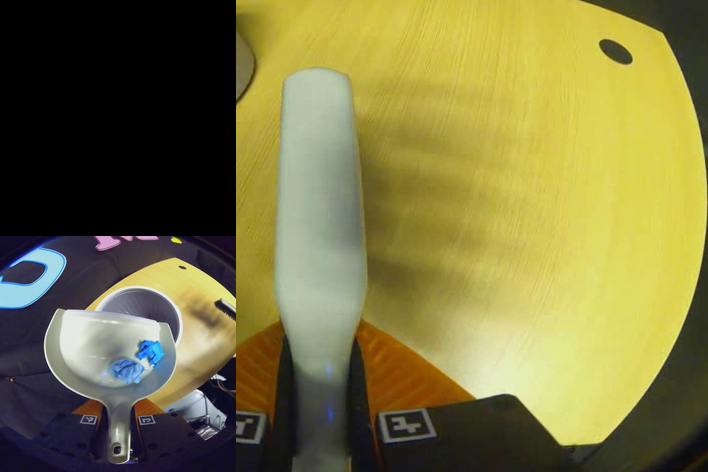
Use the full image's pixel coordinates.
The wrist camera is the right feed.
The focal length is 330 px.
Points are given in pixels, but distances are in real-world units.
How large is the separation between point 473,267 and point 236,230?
0.213 meters

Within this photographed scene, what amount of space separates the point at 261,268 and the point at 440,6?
1.256ft

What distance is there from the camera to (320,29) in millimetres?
272

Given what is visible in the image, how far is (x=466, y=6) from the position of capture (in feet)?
0.991

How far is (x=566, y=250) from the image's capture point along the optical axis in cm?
27.4

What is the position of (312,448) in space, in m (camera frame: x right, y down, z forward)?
(-0.041, 0.086, 0.082)

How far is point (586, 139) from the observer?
0.292 m

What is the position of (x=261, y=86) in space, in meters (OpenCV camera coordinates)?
(-0.207, -0.183, 0.252)

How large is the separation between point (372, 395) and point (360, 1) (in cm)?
43.5

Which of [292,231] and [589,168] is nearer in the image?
[292,231]

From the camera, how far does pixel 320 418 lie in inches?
3.41

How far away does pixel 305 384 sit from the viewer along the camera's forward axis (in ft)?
0.289

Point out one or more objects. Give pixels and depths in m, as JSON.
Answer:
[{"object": "white broom", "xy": [319, 224], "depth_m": 0.091}, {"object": "yellow desktop", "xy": [494, 164], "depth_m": 0.276}]

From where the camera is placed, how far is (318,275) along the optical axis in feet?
0.292

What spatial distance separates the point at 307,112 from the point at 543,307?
0.790 feet

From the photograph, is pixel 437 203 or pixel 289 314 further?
pixel 437 203

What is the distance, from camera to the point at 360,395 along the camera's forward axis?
0.086 m
